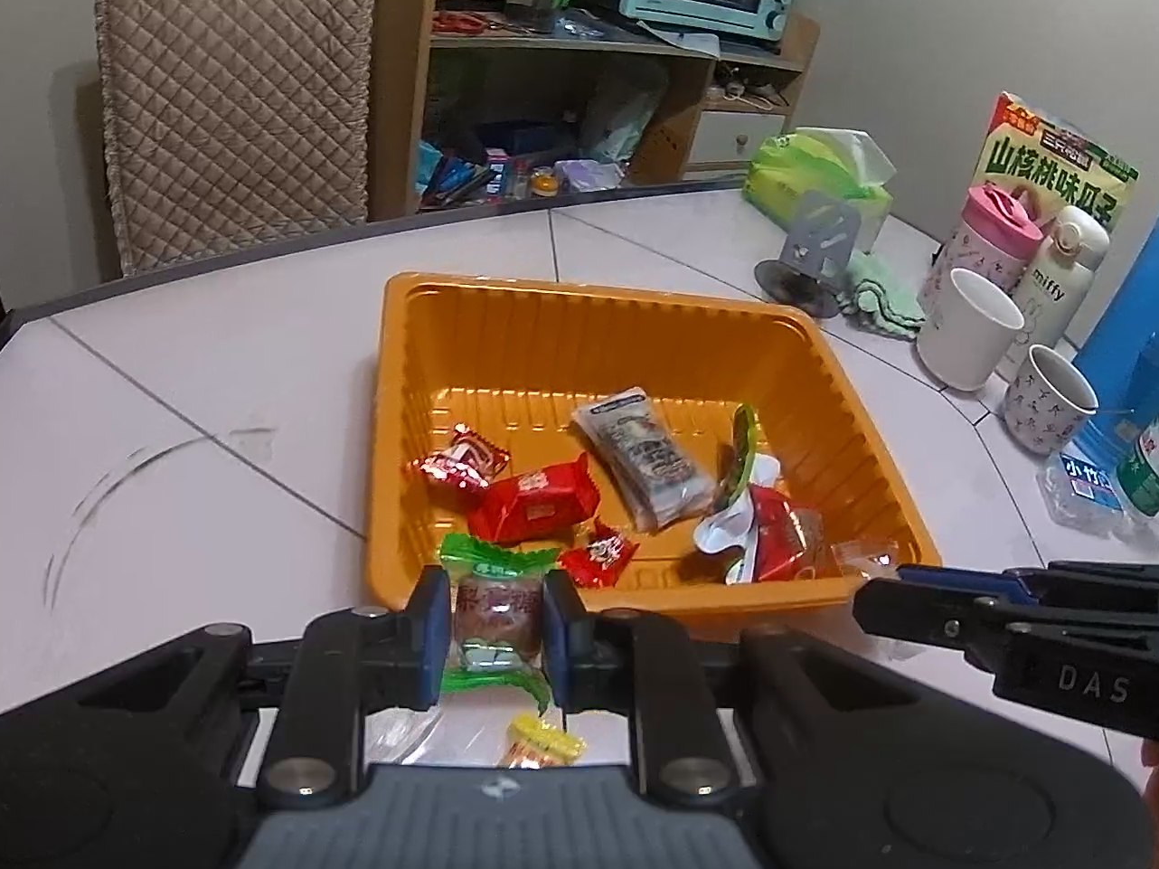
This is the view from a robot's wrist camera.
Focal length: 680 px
(1) Is the grey packet at a smaller or larger distance from the camera than the green-wrapped candy? Say closer or farther. Format: JSON
Solution: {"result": "farther"}
(2) in the photo, does the grey packet have to go down or up to get to the green-wrapped candy? Format: JSON
Solution: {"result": "down"}
(3) Would you say the grey packet is wider than 2 centimeters? Format: JSON
Solution: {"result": true}
